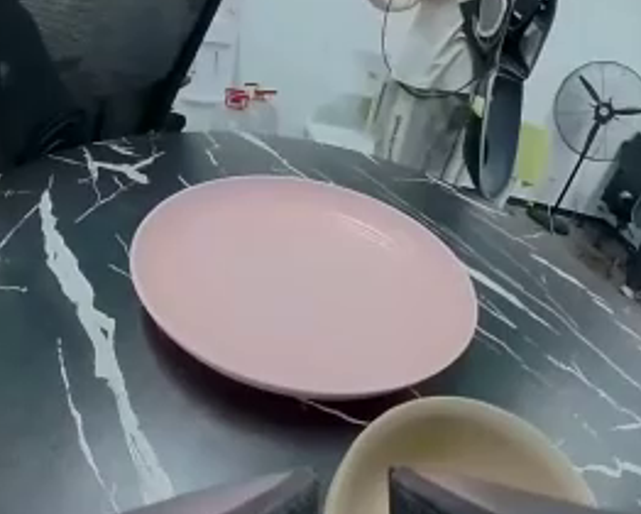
<question>Measure the straight-line distance from the spot at pixel <194, 270> to the floor fan near <600, 121>.
(a) 3266 mm (b) 25997 mm (c) 6521 mm (d) 13020 mm</question>
<answer>(a) 3266 mm</answer>
<question>Can you tell how far the floor fan near <600, 121> is from the camera?
(a) 3720 mm (b) 948 mm (c) 1496 mm (d) 2359 mm</question>
<answer>(d) 2359 mm</answer>
<question>Please verify whether the lens is less than 200 mm from the spot at pixel <194, 270>.
(a) Yes (b) No</question>
<answer>(b) No</answer>
<question>Give me the range from the camera to the spot at pixel <561, 231>.
(a) 5312 mm (b) 9990 mm (c) 2824 mm</question>
<answer>(c) 2824 mm</answer>
